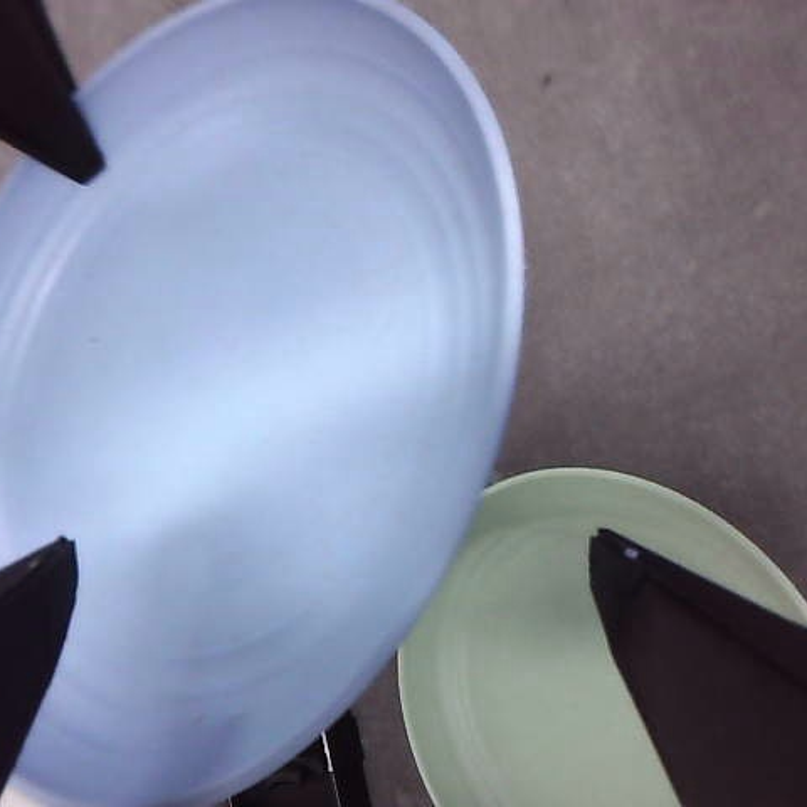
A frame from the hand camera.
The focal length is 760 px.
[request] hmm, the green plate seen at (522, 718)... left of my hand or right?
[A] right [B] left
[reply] A
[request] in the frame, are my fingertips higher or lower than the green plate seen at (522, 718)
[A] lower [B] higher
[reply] B
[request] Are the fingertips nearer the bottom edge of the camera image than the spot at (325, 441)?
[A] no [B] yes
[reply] B
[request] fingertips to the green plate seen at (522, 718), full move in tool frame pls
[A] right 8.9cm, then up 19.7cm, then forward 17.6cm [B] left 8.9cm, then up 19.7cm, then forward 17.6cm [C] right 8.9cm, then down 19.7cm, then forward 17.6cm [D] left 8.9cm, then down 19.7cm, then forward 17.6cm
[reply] C
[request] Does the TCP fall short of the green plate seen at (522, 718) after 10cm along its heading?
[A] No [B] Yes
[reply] B
